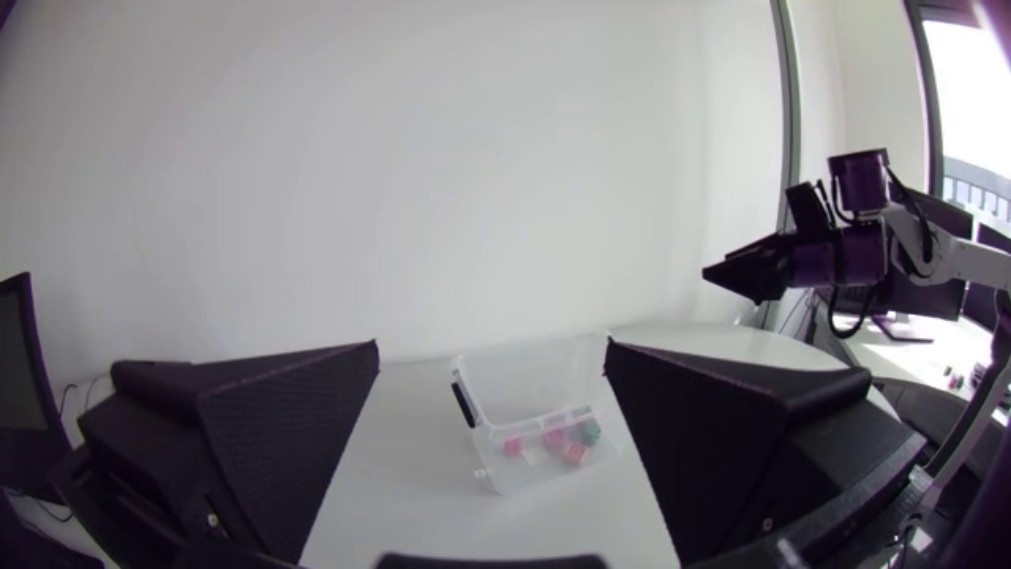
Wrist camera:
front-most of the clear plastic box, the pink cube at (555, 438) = the pink cube
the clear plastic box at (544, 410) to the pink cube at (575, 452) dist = 14.1 centimetres
